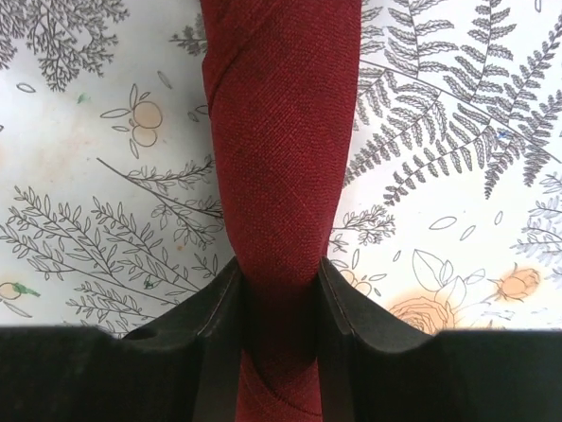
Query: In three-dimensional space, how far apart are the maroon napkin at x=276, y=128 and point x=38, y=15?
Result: About 3.5 inches
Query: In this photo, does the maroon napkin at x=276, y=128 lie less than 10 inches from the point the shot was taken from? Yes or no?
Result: Yes
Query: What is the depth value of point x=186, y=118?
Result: About 5.4 inches
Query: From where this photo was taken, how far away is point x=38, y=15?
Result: About 4.8 inches
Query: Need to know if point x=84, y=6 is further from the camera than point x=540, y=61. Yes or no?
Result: No
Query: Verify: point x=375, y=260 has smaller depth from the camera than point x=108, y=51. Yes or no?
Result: No
